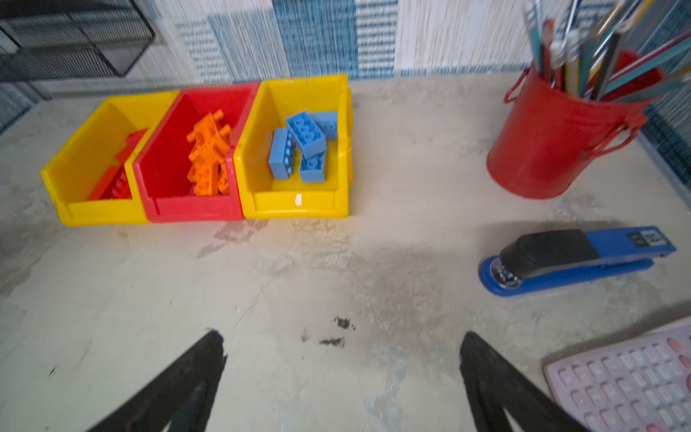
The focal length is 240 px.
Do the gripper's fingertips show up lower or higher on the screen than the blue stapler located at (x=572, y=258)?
The gripper's fingertips are lower in the image.
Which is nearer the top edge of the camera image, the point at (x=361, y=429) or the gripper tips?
The gripper tips are nearer the top of the camera image than the point at (x=361, y=429).
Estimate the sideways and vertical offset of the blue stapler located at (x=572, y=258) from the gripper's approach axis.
To center the blue stapler located at (x=572, y=258) on the tool axis, the gripper moves 7.1 inches right and 1.0 inches down.
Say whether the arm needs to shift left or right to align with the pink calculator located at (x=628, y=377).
That's right.
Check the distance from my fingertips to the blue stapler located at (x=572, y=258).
I'd put it at 8.0 inches.
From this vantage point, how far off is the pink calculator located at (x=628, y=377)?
The pink calculator located at (x=628, y=377) sits about 7.1 inches away.
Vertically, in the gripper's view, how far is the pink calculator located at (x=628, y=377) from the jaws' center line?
Looks like 3.8 inches down.
